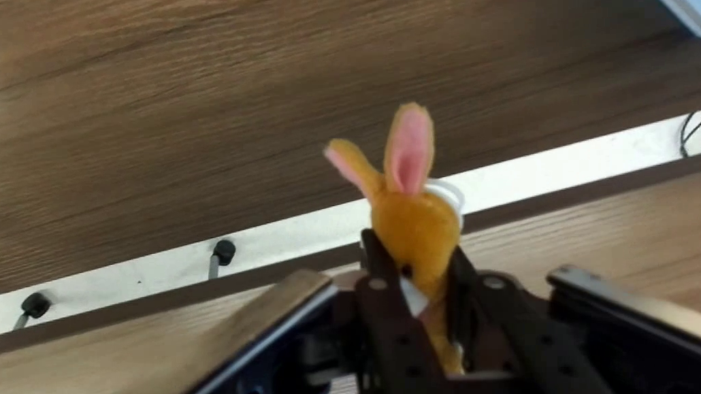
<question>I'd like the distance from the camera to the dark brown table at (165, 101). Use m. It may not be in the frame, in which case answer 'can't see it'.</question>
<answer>~0.327 m</answer>
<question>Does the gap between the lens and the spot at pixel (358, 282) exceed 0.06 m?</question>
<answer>Yes</answer>
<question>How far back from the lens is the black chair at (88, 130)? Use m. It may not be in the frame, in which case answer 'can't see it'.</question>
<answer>can't see it</answer>
